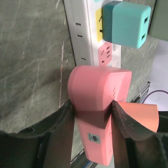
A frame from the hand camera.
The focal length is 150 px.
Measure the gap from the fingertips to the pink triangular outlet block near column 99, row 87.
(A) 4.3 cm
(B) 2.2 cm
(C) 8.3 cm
(A) 4.3 cm

